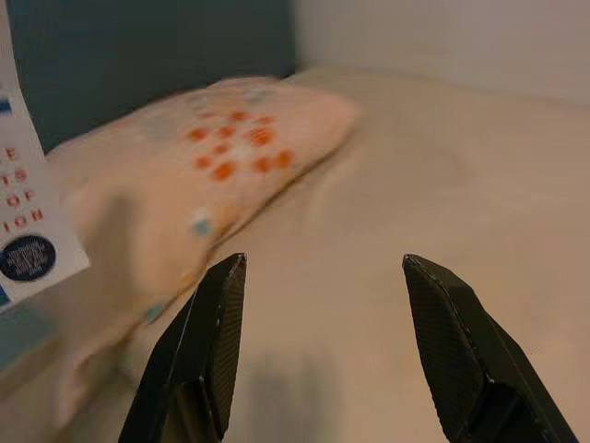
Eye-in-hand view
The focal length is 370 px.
- Who is nearer to the camera, the spot at (300,246) or the spot at (304,149)?
(A) the spot at (300,246)
(B) the spot at (304,149)
- A
- Who is nearer to the camera, the spot at (437,391) or the spot at (134,230)?
(A) the spot at (134,230)
(B) the spot at (437,391)
- B
- Who is nearer to the camera, the spot at (510,396) or the spot at (420,70)?
(A) the spot at (510,396)
(B) the spot at (420,70)
- A
- Report the depth value at the spot at (513,344).
(A) 1.7 inches
(B) 0.9 inches
(C) 2.9 inches
- C
